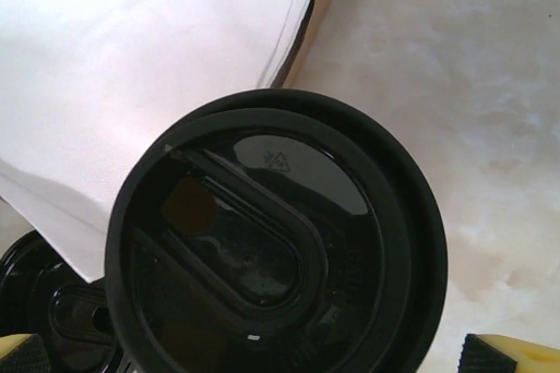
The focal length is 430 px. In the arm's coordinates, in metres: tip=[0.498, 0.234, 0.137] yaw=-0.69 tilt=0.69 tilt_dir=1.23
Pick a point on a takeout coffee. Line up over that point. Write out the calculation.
Takeout coffee: pixel (274, 267)
Where the gripper would land: (256, 355)
Gap right in the image ≈ 0.004 m
Gap up in the image ≈ 0.019 m
Image right, in the arm's axes = (cos(yaw), sin(yaw)) = (cos(-0.69), sin(-0.69)) = (0.771, -0.637)
Image up, in the arm's axes = (-sin(yaw), cos(yaw)) = (0.637, 0.771)
Move = gap right * image right + gap up * image up = 0.004 * (0.771, -0.637) + 0.019 * (0.637, 0.771) = (0.015, 0.012) m
Goal = tip + move = (0.498, 0.234) + (0.015, 0.012) = (0.513, 0.246) m
Distance to move = sqrt(0.015^2 + 0.012^2) = 0.019 m
Already lined up (within 0.02 m)? 0.019 < 0.02, so yes
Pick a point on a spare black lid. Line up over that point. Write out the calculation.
Spare black lid: pixel (51, 332)
Where the gripper would land: (256, 355)
Gap right in the image ≈ -0.143 m
Gap up in the image ≈ -0.013 m (measured parallel to the ground, though from here the point appears above the landing spot)
Image right, in the arm's axes = (cos(yaw), sin(yaw)) = (cos(-0.69), sin(-0.69)) = (0.771, -0.637)
Image up, in the arm's axes = (-sin(yaw), cos(yaw)) = (0.637, 0.771)
Move = gap right * image right + gap up * image up = -0.143 * (0.771, -0.637) + (-0.013) * (0.637, 0.771) = (-0.119, 0.081) m
Goal = tip + move = (0.498, 0.234) + (-0.119, 0.081) = (0.379, 0.315) m
Distance to move = sqrt((-0.119)^2 + 0.081^2) = 0.144 m
Already lined up (within 0.02 m)? 0.144 >= 0.02, so no
